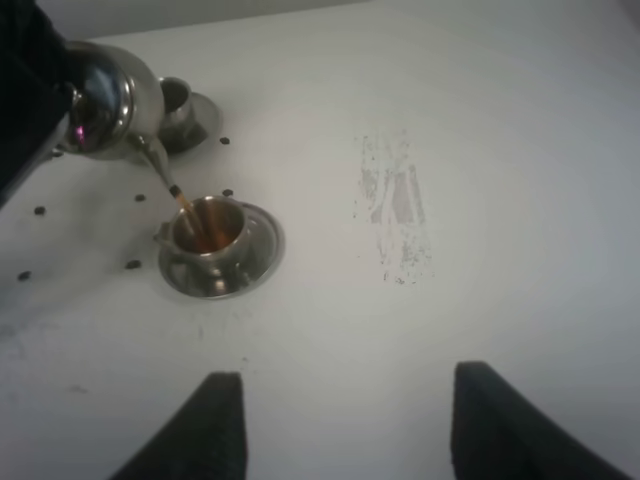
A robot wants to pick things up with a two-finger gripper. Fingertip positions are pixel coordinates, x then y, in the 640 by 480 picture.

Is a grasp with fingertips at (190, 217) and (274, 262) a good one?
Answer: Yes

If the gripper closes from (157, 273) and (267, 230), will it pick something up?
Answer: Yes

